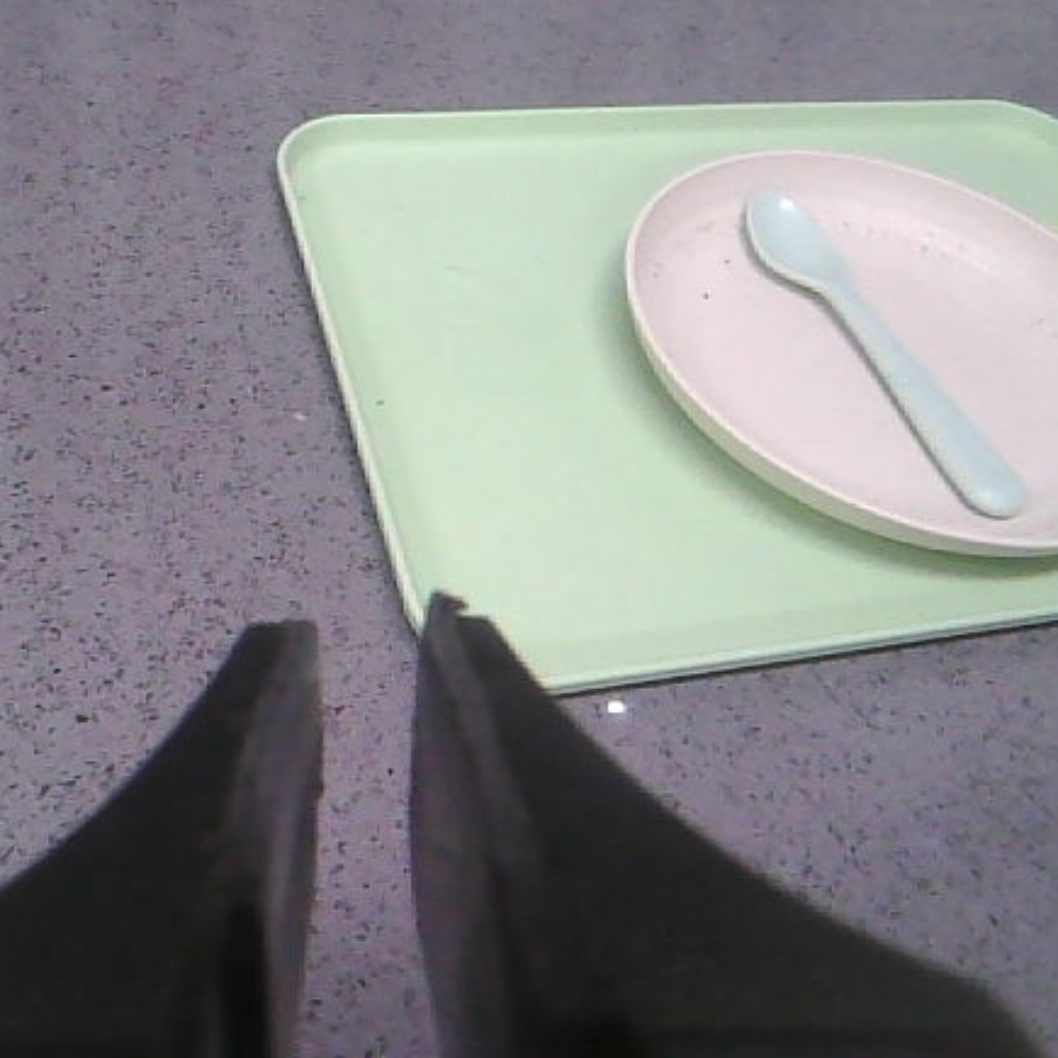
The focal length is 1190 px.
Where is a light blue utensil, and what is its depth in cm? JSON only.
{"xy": [789, 242], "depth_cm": 46.5}
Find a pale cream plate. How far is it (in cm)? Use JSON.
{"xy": [1022, 327], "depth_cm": 46.0}
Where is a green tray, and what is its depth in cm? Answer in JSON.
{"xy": [546, 492], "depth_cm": 38.1}
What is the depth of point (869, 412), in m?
0.42
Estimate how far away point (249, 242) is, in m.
0.45
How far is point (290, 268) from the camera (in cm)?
44.0
